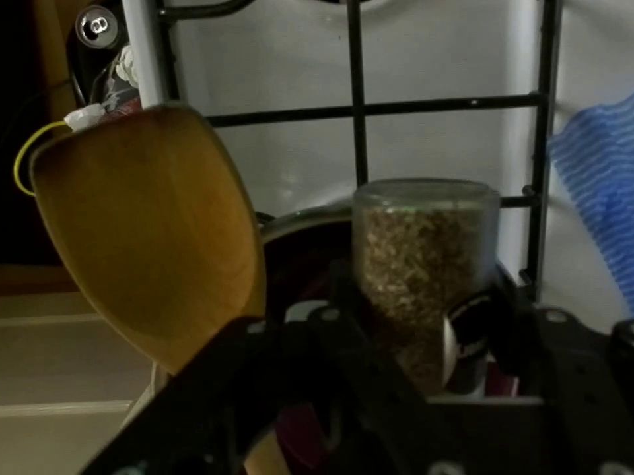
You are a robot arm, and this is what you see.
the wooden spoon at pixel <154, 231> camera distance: 7.0 in
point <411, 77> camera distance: 12.3 in
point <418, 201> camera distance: 5.2 in
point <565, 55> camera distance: 11.1 in
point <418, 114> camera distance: 12.5 in
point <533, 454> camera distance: 3.2 in
